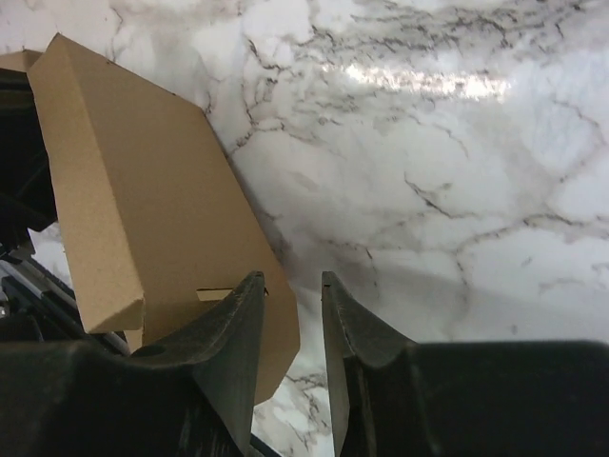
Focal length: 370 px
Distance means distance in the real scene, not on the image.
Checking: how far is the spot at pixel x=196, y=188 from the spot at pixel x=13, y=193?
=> 8.4 cm
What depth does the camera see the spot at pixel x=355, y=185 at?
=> 17.8 cm
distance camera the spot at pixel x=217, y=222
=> 16.9 cm
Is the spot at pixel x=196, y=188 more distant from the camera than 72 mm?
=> yes
